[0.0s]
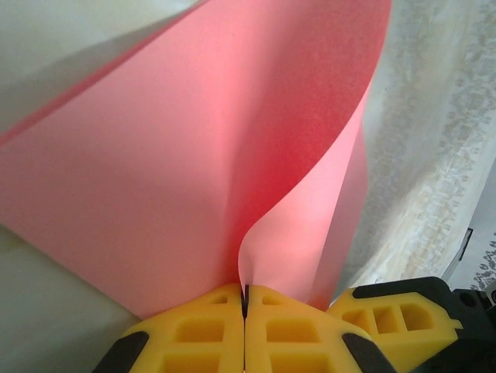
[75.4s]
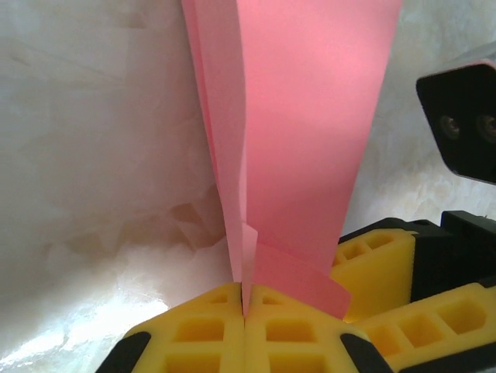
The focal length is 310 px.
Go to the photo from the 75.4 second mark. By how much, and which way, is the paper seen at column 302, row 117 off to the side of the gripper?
right 27 mm
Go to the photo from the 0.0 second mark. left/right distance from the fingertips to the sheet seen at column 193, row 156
left 11 mm
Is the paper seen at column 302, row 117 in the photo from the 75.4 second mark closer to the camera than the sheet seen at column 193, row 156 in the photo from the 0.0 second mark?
no
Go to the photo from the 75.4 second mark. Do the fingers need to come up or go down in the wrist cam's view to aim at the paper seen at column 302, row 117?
up
